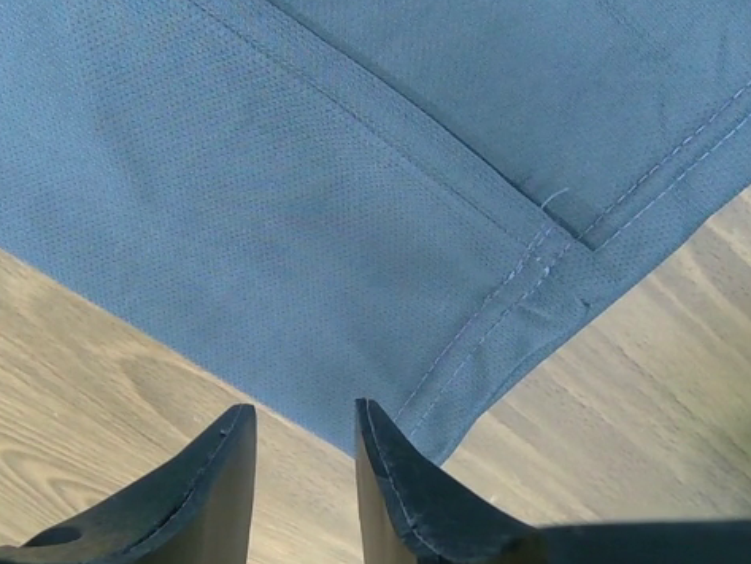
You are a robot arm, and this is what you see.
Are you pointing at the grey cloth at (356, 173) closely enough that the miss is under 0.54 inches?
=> No.
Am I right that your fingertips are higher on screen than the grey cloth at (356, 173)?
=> No.
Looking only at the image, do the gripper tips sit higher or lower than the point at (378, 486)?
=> Higher.
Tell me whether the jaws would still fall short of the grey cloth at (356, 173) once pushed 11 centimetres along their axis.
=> No.
